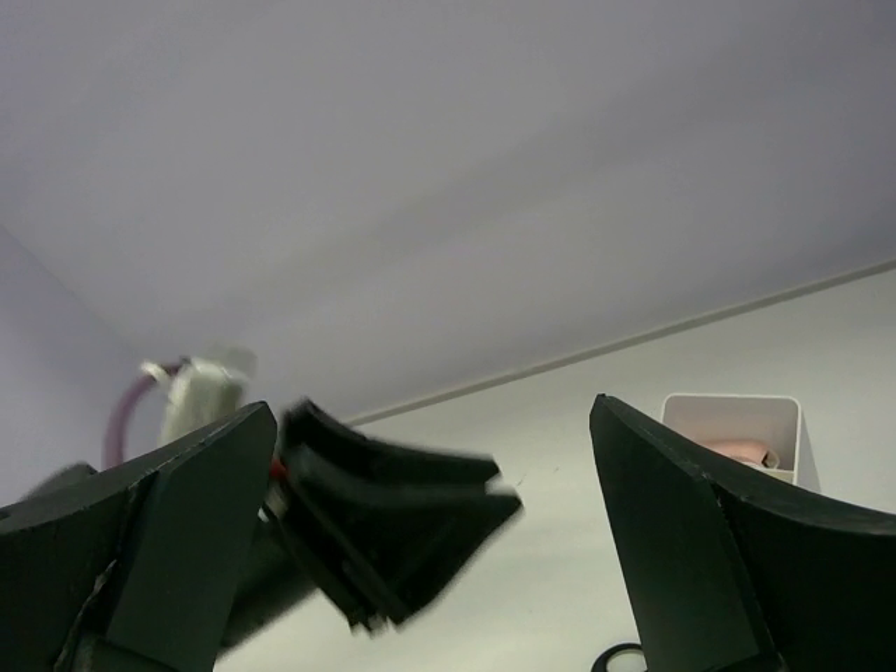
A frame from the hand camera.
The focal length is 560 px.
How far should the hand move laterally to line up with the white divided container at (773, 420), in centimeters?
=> 23.8 cm to the right
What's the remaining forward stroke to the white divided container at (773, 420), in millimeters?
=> 127 mm
